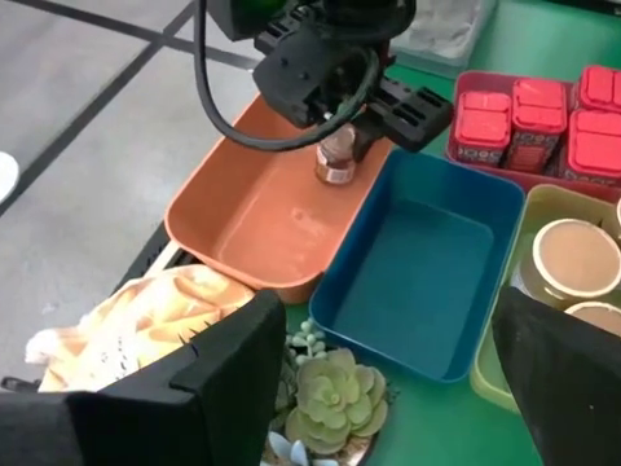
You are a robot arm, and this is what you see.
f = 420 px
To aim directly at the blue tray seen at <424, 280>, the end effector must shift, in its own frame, down.
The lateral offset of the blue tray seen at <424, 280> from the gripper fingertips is 6.5cm right.
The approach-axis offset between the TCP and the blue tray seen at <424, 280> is 28.5cm.
